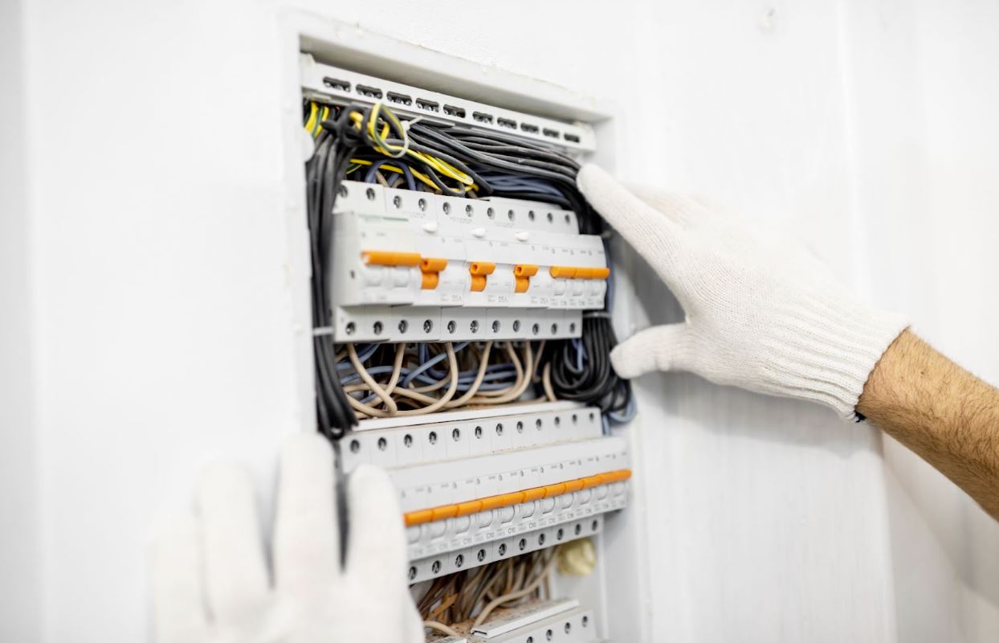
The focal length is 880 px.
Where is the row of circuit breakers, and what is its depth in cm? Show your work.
Location: (459, 267)
Edges: (334, 259), (605, 277)
Size in pixels = √((605 − 334)² + (277 − 259)²) = 272 px
Physical size ≈ 17.5 cm
Depth = focal length × physical size / size in pixels = 880 × 17.5 / 272 = 56.6 cm
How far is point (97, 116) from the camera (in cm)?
44.7
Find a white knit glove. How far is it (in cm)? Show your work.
Location: (744, 303)
Edges: (578, 183), (866, 378)
Size in pixels = √((866 − 578)² + (378 − 183)²) = 348 px
Physical size ≈ 23.1 cm
Depth = focal length × physical size / size in pixels = 880 × 23.1 / 348 = 58.4 cm
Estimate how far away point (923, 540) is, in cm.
61.7
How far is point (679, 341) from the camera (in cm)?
62.1
